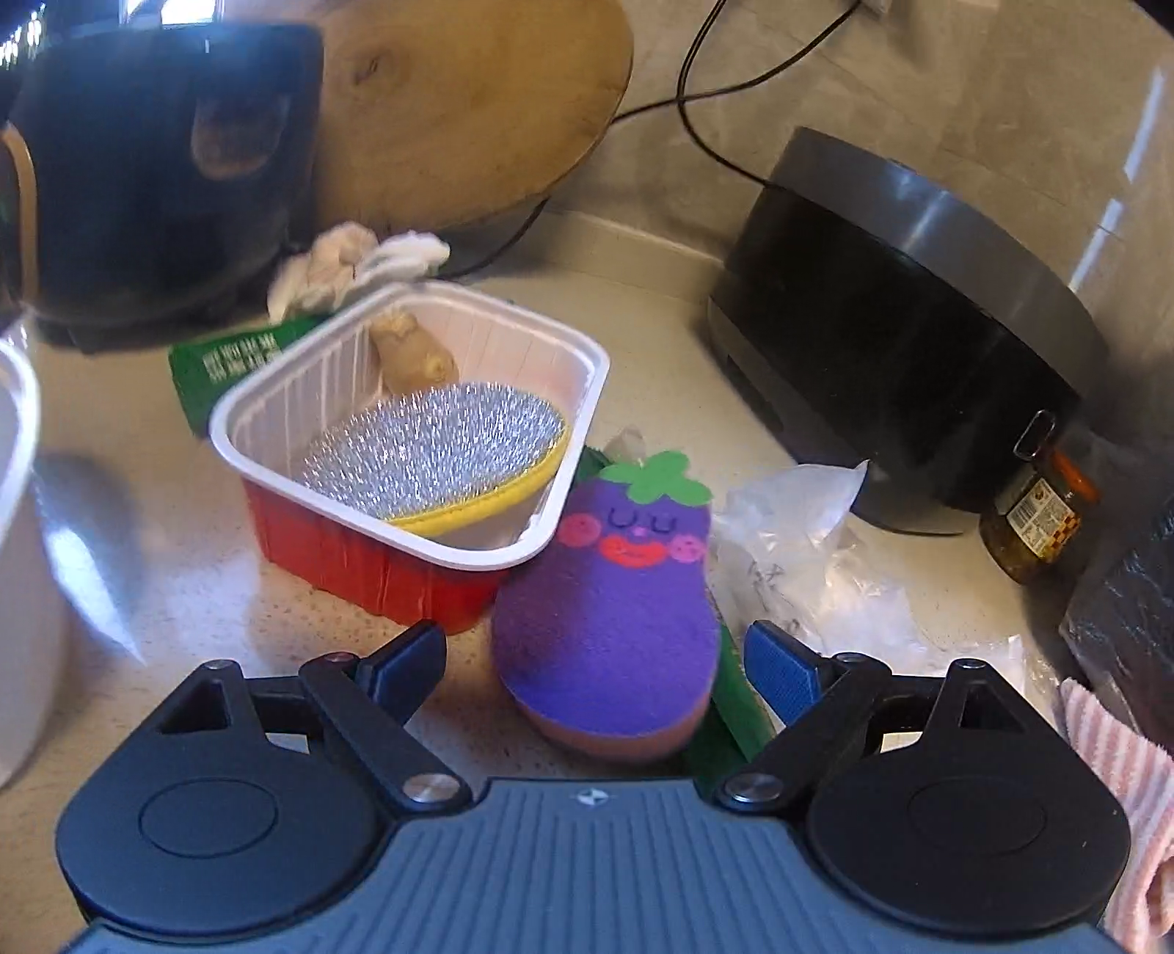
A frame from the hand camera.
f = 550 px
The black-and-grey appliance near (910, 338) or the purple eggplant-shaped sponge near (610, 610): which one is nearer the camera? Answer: The purple eggplant-shaped sponge is closest.
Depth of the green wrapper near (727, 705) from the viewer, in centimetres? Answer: Maybe 17.4 centimetres.
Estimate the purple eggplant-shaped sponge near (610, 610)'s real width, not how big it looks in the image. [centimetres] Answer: 6.5 centimetres
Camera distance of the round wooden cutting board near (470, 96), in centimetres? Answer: It's 31.8 centimetres away.
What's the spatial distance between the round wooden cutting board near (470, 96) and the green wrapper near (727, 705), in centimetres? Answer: Around 42.1 centimetres.
